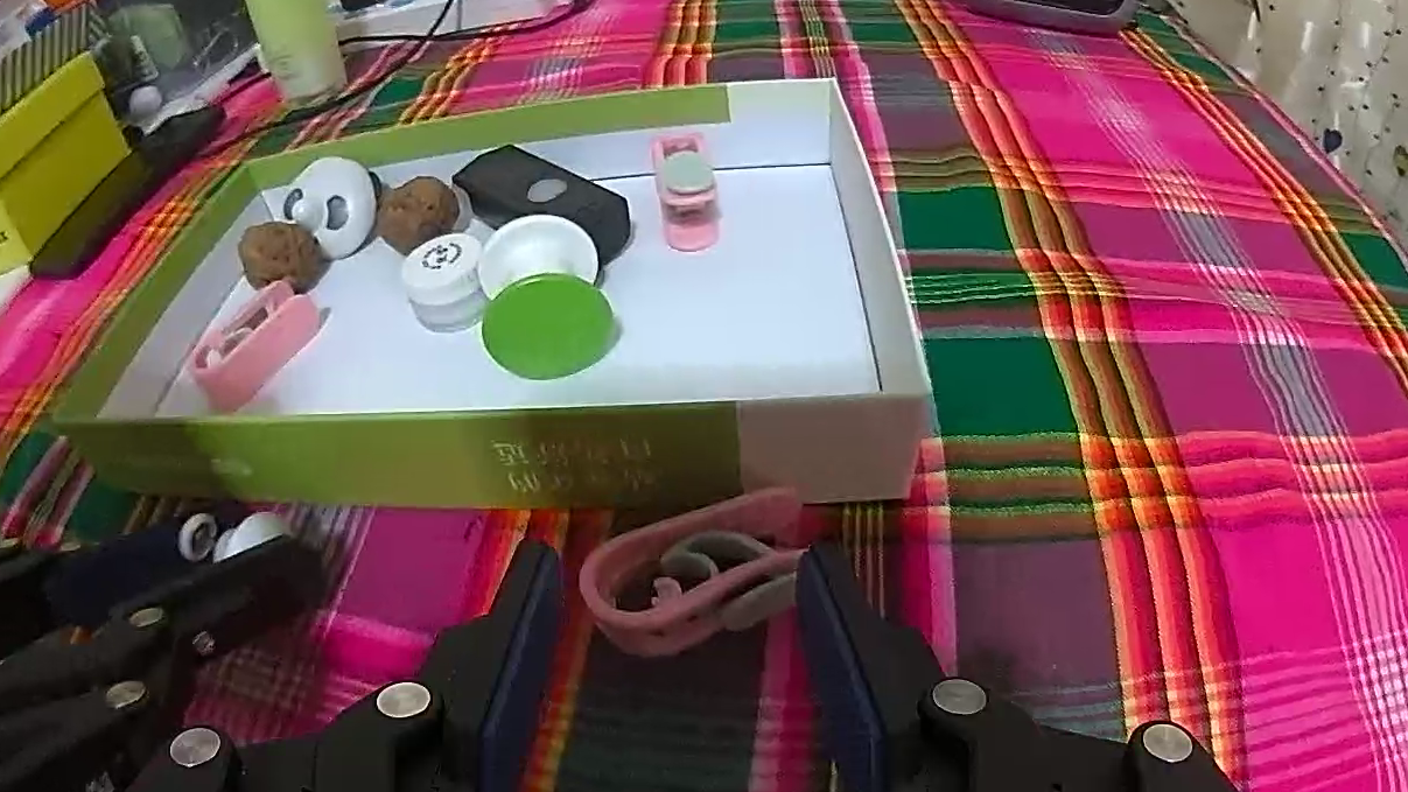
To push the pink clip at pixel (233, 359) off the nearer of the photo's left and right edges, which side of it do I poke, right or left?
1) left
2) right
2

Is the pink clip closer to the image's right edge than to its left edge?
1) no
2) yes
1

